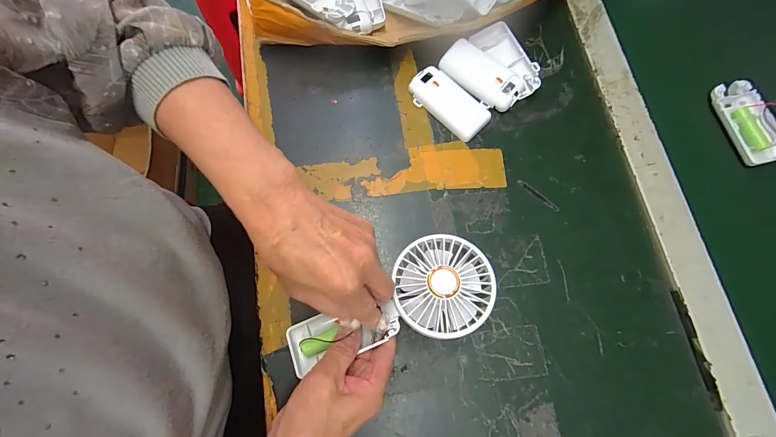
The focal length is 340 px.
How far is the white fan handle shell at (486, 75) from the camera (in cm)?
37.7
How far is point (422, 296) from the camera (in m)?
0.280
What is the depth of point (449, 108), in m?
0.367
